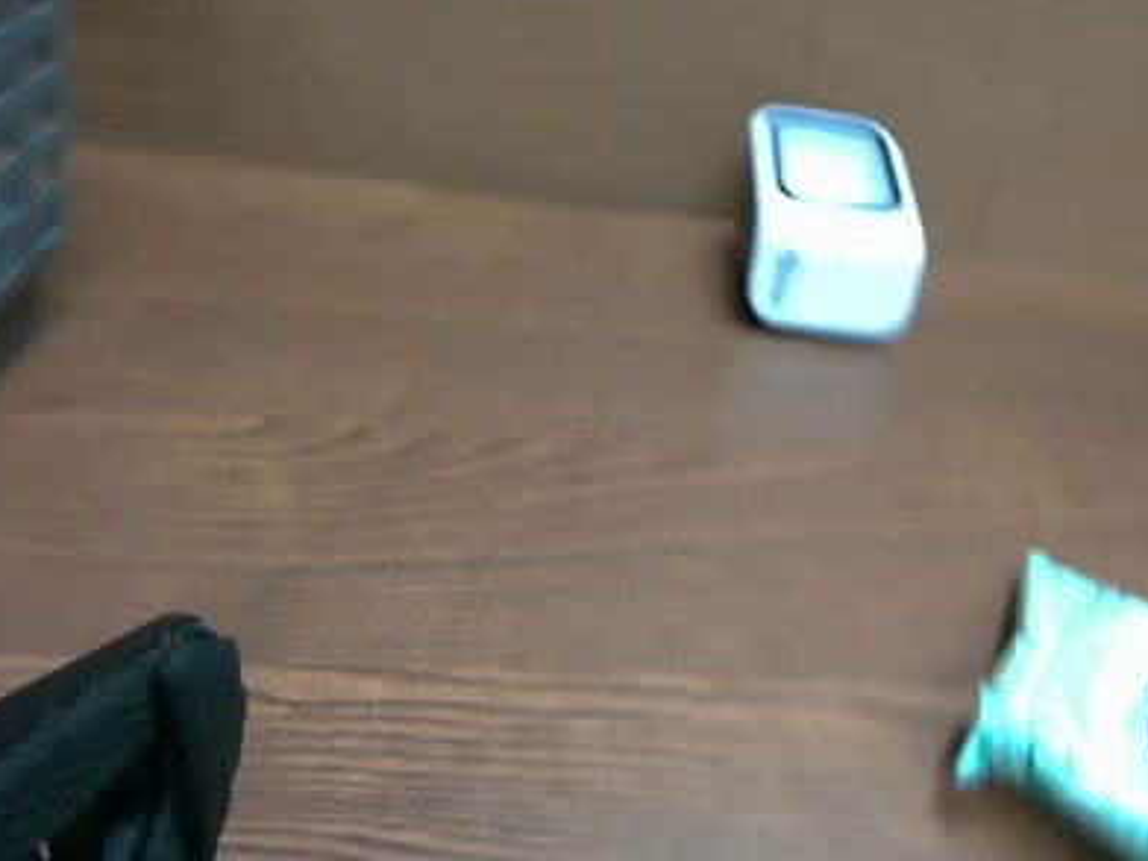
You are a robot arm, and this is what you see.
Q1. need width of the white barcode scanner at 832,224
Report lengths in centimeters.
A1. Approx. 9 cm

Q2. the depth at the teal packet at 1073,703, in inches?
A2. Approx. 11 in

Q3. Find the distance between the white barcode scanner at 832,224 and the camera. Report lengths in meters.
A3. Approx. 0.49 m

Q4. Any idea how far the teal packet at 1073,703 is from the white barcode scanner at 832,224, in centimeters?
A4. Approx. 27 cm

